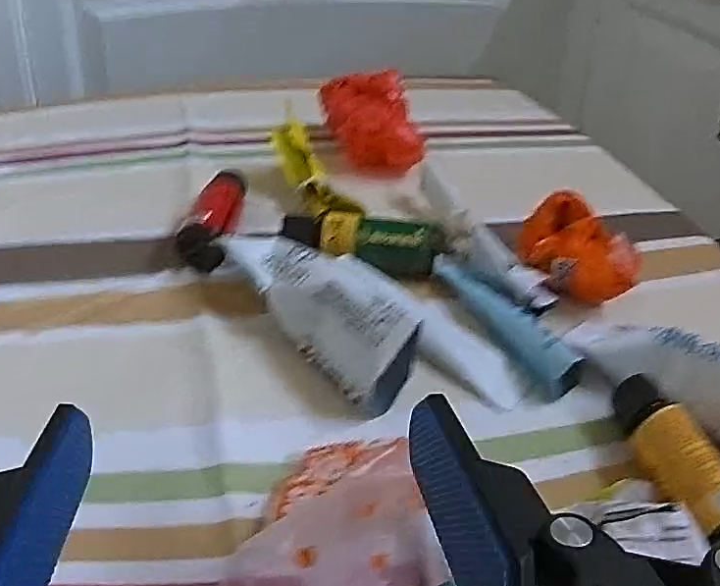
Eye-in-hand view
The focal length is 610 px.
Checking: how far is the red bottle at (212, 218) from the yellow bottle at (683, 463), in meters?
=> about 0.211m
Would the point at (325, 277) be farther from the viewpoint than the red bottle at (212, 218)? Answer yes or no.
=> no
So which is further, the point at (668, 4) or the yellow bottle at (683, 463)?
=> the point at (668, 4)
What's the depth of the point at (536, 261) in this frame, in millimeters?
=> about 264mm
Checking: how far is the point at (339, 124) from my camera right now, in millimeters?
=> about 358mm
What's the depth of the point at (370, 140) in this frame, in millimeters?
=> about 339mm
